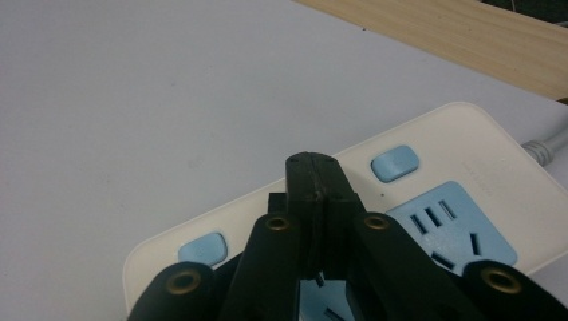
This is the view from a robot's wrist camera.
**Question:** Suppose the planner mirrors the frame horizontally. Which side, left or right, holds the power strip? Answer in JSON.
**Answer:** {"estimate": "left"}

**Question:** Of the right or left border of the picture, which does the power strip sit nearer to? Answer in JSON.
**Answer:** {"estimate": "right"}

